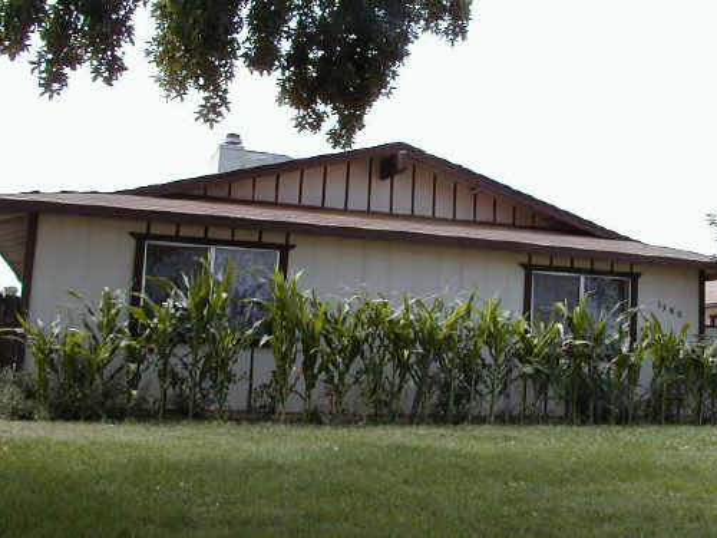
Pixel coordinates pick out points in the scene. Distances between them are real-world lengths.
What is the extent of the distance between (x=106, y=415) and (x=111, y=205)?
7.90 ft

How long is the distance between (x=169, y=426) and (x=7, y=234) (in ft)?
17.4

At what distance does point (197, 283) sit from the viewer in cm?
923

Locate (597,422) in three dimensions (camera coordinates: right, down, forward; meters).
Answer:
(3.01, 1.93, 10.68)

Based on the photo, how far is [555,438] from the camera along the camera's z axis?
336 inches

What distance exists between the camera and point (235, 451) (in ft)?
22.2

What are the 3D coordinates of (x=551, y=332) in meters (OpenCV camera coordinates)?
(2.33, 0.76, 10.26)

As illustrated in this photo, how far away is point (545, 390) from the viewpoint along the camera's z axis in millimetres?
10454

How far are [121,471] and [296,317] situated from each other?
3.80 meters

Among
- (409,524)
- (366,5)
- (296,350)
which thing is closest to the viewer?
(409,524)

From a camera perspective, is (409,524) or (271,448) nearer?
(409,524)

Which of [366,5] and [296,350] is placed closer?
[366,5]

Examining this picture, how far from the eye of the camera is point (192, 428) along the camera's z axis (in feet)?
27.1

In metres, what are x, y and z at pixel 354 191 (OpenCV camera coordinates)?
(-0.05, -1.19, 13.16)

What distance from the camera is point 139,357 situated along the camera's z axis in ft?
29.8

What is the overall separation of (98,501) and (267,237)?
6038 mm

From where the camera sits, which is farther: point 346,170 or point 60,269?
point 346,170

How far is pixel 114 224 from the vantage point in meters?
10.2

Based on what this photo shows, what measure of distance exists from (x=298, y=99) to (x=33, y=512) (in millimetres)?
3570

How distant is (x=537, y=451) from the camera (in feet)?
24.4

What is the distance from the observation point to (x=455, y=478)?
19.7ft

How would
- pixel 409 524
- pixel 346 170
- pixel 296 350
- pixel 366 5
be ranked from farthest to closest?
pixel 346 170
pixel 296 350
pixel 366 5
pixel 409 524

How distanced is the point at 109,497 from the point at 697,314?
9.75 m
